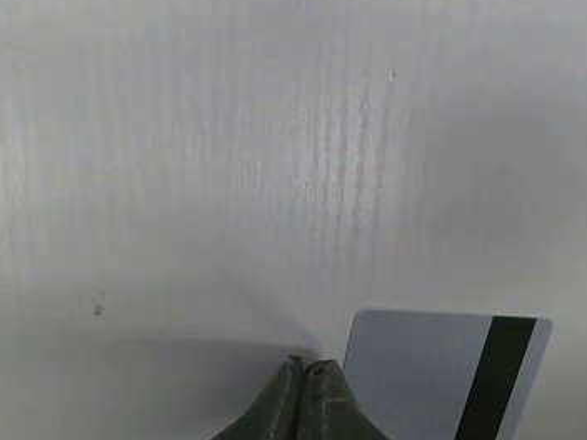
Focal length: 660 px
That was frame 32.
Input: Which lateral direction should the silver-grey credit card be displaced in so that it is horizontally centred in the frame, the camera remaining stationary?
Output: left
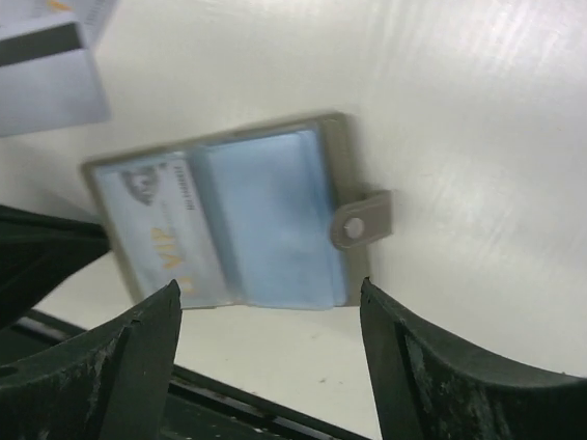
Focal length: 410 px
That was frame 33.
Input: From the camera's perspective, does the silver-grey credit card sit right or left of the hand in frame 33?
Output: left
